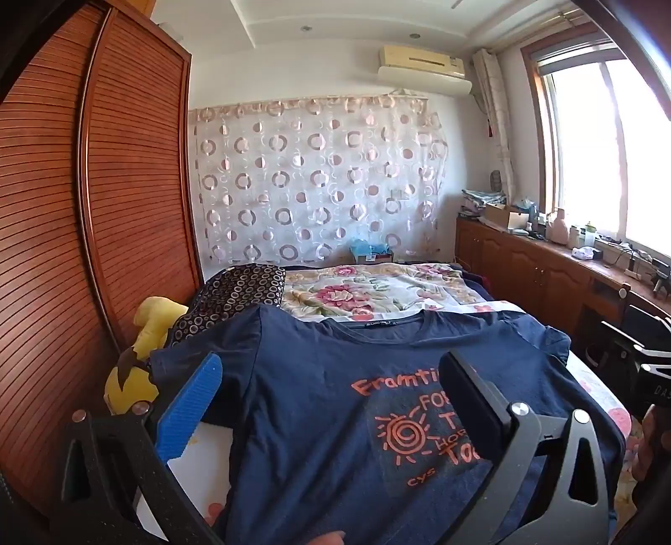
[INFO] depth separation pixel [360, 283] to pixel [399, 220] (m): 0.74
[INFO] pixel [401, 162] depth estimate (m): 1.93
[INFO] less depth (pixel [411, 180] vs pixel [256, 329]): pixel [256, 329]
